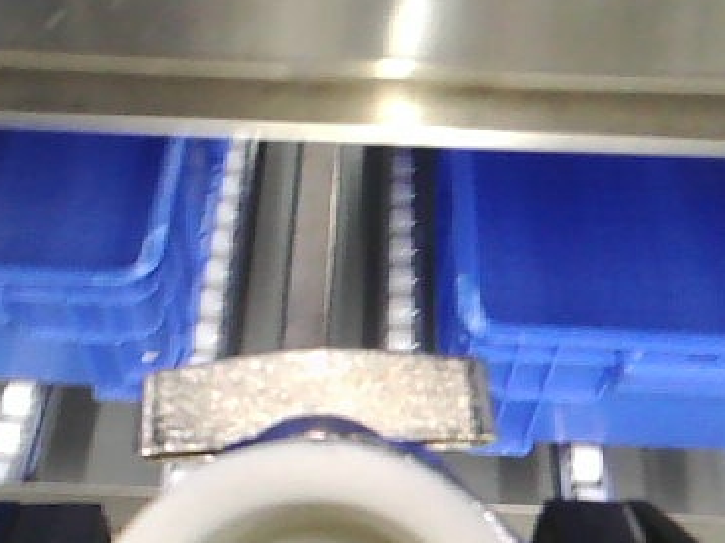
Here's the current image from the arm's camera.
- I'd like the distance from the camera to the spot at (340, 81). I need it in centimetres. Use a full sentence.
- The spot at (340, 81) has a depth from the camera of 35.5 cm.
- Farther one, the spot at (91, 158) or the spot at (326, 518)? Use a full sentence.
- Between the spot at (326, 518) and the spot at (91, 158), the one that lies farther from the camera is the spot at (91, 158).
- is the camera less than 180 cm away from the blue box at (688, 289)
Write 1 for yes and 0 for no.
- 1
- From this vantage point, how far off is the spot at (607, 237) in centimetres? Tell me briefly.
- The spot at (607, 237) sits 89.6 cm from the camera.
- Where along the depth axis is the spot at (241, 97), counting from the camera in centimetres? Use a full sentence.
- The spot at (241, 97) has a depth from the camera of 35.7 cm.
